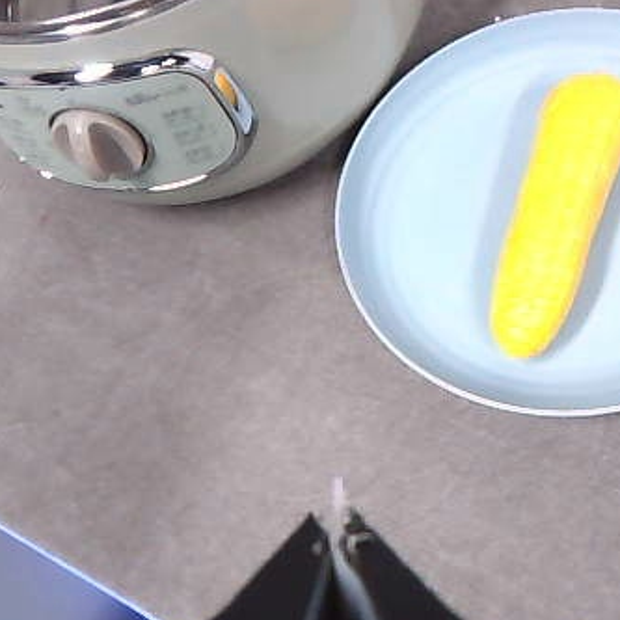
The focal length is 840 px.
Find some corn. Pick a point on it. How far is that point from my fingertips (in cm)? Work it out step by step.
Where the fingertips would meet: at (334, 531), depth ≈ 13.4 cm
Corn: at (591, 110), depth ≈ 36.2 cm
Ahead = object depth - fingertip depth = 36.2 - 13.4 = 22.8 cm
Right of the fingertips ≈ 11.0 cm
Down from the fingertips ≈ -13.7 cm
Straight-line distance = sqrt(ahead^2 + right^2 + down^2) = sqrt(22.8^2 + 11.0^2 + (-13.7)^2) = 28.8 cm
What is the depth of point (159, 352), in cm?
41.6
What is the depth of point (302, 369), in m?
0.395
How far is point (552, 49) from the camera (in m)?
0.408
